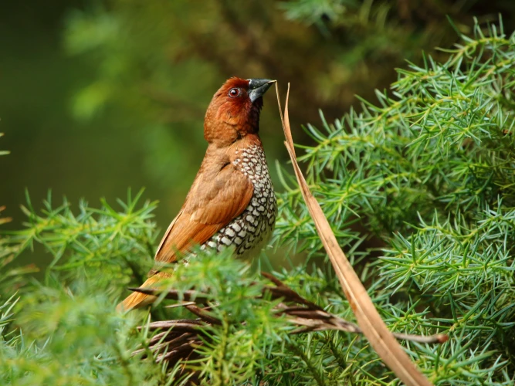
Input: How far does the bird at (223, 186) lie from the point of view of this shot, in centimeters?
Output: Estimated at 34.4 centimeters.
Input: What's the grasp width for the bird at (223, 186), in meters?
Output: It measures about 0.034 meters.
